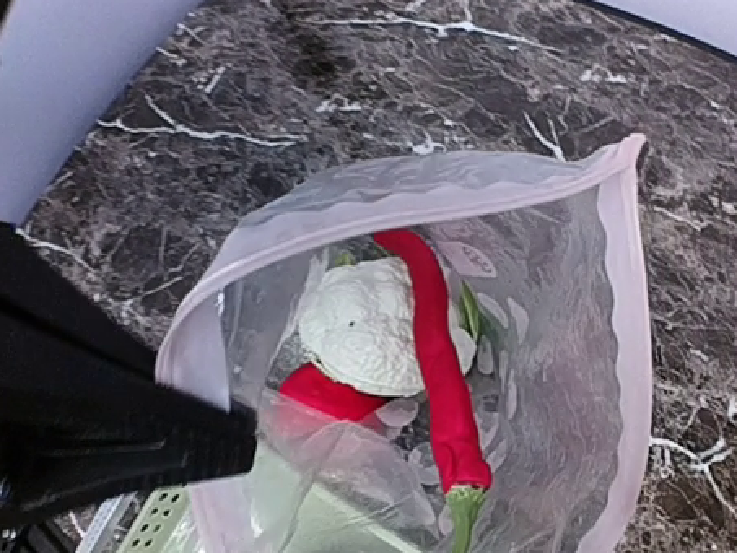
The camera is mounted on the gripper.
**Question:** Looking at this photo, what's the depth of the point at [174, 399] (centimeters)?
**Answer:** 11.1 centimeters

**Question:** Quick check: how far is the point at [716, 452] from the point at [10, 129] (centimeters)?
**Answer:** 76.8 centimeters

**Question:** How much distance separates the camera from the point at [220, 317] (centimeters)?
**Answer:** 11.5 centimeters

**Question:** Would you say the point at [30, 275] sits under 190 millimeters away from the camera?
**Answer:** yes

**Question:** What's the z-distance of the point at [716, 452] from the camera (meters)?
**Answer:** 0.323 meters

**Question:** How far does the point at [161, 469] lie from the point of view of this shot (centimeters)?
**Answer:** 11.9 centimeters

